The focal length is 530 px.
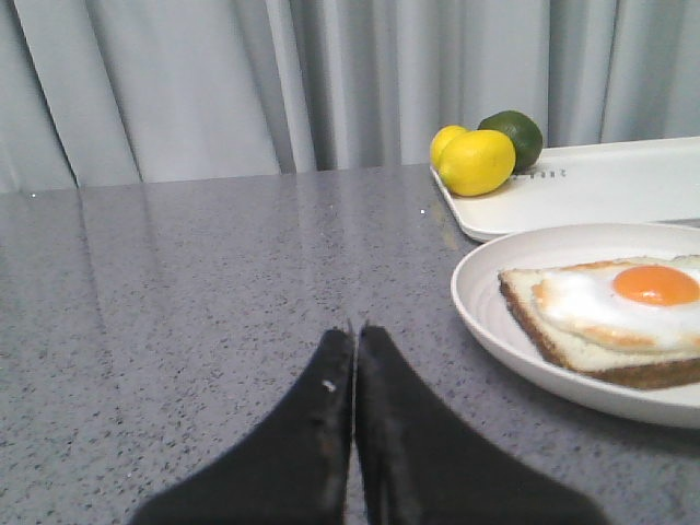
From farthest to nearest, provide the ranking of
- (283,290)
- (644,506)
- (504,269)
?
(283,290)
(504,269)
(644,506)

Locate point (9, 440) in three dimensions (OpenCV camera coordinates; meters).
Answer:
(-0.164, 0.097, 0.258)

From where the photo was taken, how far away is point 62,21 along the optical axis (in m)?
0.637

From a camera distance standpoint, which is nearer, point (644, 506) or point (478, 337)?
point (644, 506)

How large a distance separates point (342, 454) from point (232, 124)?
65.0 cm

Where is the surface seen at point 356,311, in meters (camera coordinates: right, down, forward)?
(0.003, 0.047, 0.344)

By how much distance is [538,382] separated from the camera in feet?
0.775

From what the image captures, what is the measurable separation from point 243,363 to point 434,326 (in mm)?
112

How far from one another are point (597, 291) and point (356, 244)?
215 mm

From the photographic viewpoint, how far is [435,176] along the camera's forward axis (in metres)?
0.586

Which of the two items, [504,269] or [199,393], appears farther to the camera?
[504,269]

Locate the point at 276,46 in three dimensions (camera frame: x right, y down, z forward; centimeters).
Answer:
(-9.2, -23.6, 66.4)

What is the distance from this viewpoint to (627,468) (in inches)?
8.19

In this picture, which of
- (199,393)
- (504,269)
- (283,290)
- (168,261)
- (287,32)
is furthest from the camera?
(287,32)

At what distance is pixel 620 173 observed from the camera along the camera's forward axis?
0.573m

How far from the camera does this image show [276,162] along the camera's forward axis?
28.24 inches

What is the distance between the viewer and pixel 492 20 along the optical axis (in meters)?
0.662

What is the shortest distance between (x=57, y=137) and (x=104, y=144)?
0.063 metres

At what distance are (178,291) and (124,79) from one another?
1.333 feet

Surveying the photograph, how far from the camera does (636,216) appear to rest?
45.8 centimetres

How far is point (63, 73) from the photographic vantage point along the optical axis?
66.0cm

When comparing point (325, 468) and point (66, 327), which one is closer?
point (325, 468)

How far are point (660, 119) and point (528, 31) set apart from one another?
232 mm
